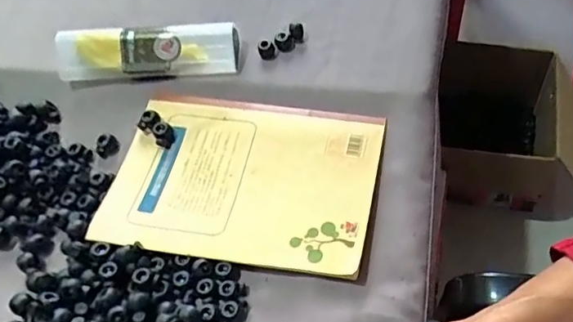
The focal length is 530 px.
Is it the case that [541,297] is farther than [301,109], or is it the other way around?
[301,109]

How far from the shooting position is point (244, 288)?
0.410 meters

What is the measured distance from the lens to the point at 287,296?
400 millimetres

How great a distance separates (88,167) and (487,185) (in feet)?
2.016

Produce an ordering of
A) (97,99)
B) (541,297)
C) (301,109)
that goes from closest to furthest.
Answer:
(541,297), (301,109), (97,99)

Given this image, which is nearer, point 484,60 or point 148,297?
point 148,297

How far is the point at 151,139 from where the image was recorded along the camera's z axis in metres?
0.487

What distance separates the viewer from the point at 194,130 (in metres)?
0.482

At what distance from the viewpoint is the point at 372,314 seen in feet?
1.222

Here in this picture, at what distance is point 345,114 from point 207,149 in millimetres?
118

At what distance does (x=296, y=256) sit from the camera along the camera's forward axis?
1.321ft

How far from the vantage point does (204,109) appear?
495 millimetres

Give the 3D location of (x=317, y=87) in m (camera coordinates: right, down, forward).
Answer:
(0.029, -0.064, 0.478)

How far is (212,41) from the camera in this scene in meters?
0.505

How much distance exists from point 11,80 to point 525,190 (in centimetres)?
72.8

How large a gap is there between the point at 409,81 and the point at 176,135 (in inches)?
8.05

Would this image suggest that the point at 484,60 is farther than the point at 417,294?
Yes

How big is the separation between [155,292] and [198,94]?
0.181 meters

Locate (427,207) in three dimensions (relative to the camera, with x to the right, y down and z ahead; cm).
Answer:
(11.2, 3.7, 41.4)

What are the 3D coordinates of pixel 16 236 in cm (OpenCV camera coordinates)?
(-20.4, 6.1, 47.1)

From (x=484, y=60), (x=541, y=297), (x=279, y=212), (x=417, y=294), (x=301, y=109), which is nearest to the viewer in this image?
(x=541, y=297)

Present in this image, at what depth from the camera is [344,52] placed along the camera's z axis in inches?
19.58

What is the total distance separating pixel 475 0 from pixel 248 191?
106.3 cm
